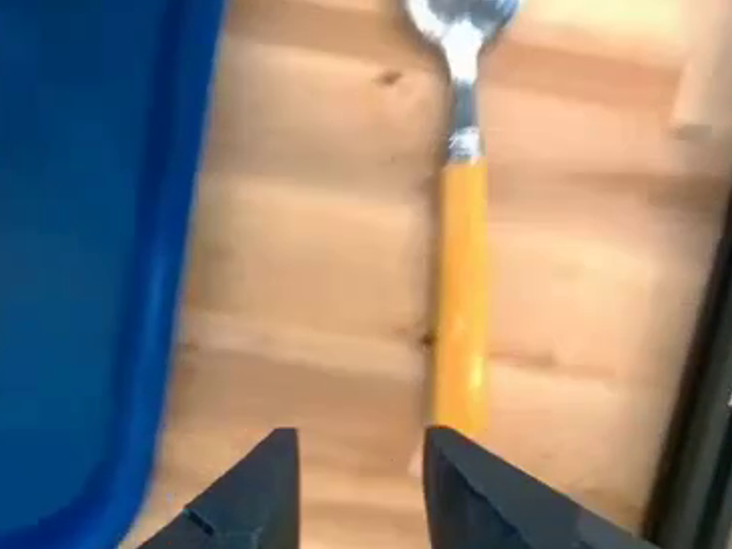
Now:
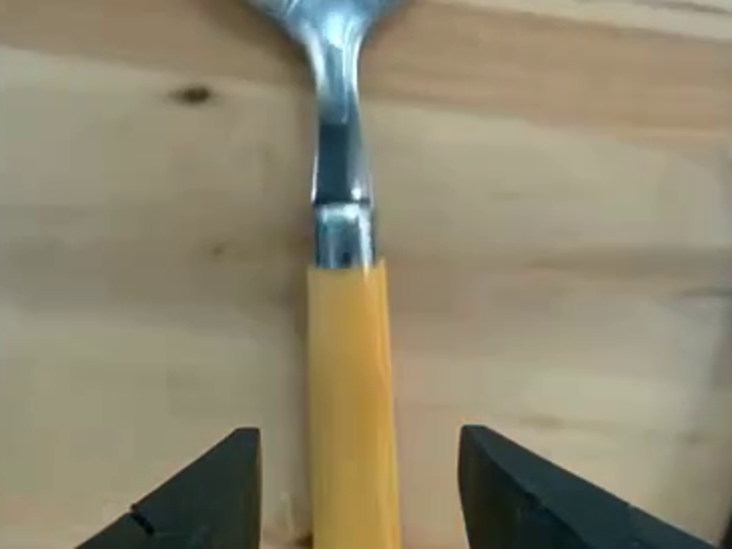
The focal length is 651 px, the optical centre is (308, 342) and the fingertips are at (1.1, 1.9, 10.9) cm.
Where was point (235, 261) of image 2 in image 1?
[401, 166]
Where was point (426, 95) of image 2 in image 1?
[508, 83]
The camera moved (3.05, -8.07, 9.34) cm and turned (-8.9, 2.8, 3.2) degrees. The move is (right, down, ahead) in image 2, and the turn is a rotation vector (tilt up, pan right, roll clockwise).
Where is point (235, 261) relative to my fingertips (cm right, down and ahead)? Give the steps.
Match in image 1: (401, 166)
Lens distortion: small
Without the rotation = (401, 166) rotated by (8.9, -2.8, -3.2) degrees = (360, 49)
Shift in y = 49 - 261 = -212 px
Pixels from centre = 49 - 342 = -293 px
Depth = (focal length * move down - pixels from centre * move ahead) / shift = (651 * (-8.07) - (-293) * 9.34) / (-212) = (-5253.57 - (-2736.62)) / (-212) = -2516.95 / (-212) = 11.9 cm
Right of the camera = (x - centre x) * depth / focal length = (235 - 308) * 11.9 / 651 = -1.3 cm
Down from the camera = (y - centre y) * depth / focal length = (261 - 342) * 11.9 / 651 = -1.5 cm
Offset = (right, down, depth) - fingertips = (-1.3, -1.5, 11.9) - (1.1, 1.9, 10.9) = (-2.4, -3.4, 1.0) cm
Between the fingers? no
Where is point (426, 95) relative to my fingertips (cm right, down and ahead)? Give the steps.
Match in image 1: (508, 83)
Lens distortion: small
Without the rotation = (508, 83) rotated by (8.9, -2.8, -3.2) degrees = (470, -49)
Shift in y = -49 - 95 = -144 px
Pixels from centre = -49 - 342 = -391 px
Depth = (focal length * move down - pixels from centre * move ahead) / shift = (651 * (-8.07) - (-391) * 9.34) / (-144) = (-5253.57 - (-3651.94)) / (-144) = -1601.63 / (-144) = 11.1 cm
Right of the camera = (x - centre x) * depth / focal length = (426 - 308) * 11.1 / 651 = 2.0 cm
Down from the camera = (y - centre y) * depth / focal length = (95 - 342) * 11.1 / 651 = -4.2 cm
Offset = (right, down, depth) - fingertips = (2.0, -4.2, 11.1) - (1.1, 1.9, 10.9) = (0.9, -6.1, 0.2) cm
Between the fingers? no
